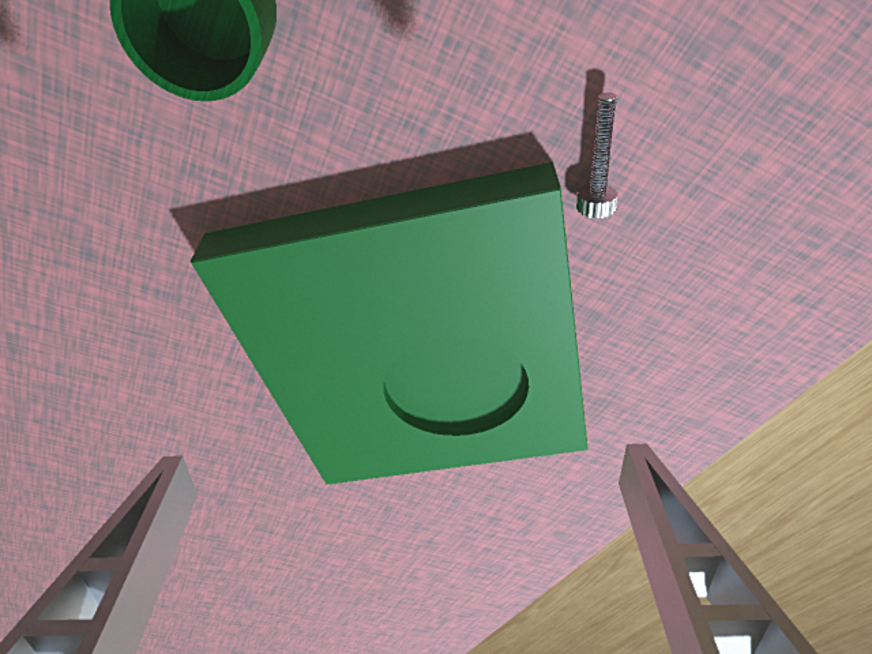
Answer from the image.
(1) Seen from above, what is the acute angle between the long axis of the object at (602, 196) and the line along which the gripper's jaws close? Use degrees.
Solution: 87°
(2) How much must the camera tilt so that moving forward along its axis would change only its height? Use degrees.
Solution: 42°
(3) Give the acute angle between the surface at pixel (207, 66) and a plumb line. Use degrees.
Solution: 4°
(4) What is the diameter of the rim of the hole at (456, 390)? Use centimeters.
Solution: 5.4 centimetres
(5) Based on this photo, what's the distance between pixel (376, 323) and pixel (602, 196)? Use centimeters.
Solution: 8.2 centimetres
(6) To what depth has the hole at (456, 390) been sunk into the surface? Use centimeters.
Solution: 0.5 centimetres
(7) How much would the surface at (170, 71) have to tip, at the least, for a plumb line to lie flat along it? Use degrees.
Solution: 1°
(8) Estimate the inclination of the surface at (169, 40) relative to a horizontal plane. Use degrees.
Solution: 85°
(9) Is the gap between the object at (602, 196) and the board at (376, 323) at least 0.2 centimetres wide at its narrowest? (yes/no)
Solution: Yes
